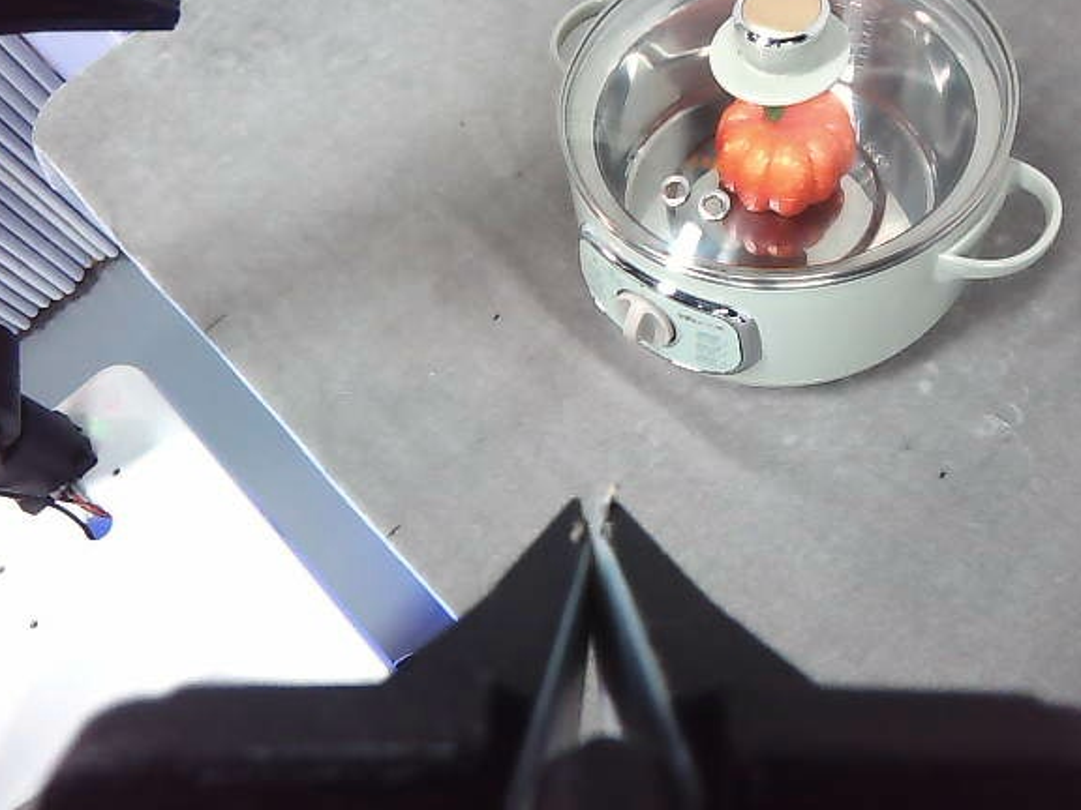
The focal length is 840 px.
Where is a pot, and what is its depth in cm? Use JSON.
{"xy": [804, 315], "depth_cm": 42.6}
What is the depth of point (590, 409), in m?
0.541
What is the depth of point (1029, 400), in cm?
49.9
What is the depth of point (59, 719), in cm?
49.5
